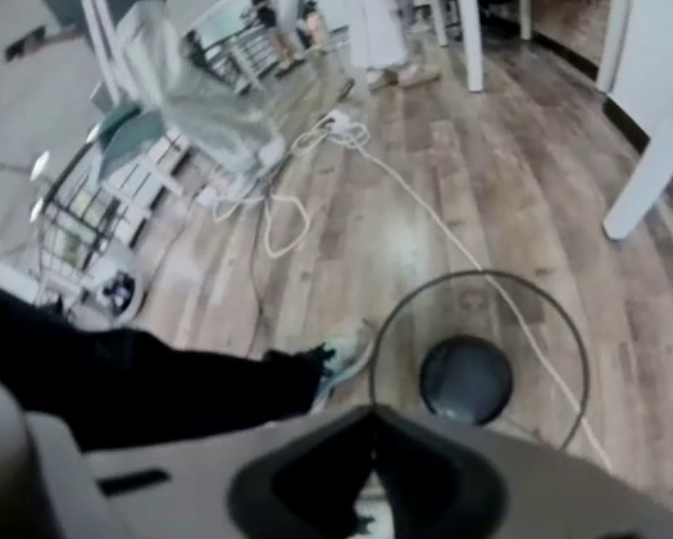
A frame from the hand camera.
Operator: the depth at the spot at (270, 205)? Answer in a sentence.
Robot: From the viewpoint of this photo, the spot at (270, 205) is 40.3 in away.
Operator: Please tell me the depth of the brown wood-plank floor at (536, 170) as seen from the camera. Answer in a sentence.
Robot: From where the picture was taken, the brown wood-plank floor at (536, 170) is about 20.9 in away.
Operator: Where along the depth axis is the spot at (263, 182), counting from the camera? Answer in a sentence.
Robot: The camera is separated from the spot at (263, 182) by 46.6 in.
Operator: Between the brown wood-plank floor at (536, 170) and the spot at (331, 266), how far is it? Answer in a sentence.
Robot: The 3D distance between the spot at (331, 266) and the brown wood-plank floor at (536, 170) comes to 28.3 in.
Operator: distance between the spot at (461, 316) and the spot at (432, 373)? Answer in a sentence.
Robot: The Euclidean distance from the spot at (461, 316) to the spot at (432, 373) measures 5.7 in.
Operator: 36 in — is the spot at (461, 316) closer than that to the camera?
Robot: yes
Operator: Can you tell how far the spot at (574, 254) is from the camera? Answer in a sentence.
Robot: The distance between the camera and the spot at (574, 254) comes out to 15.0 in.
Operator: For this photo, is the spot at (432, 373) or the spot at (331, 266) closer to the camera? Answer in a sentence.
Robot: Comparing the spot at (432, 373) and the spot at (331, 266), the smaller distance from the camera belongs to the spot at (432, 373).
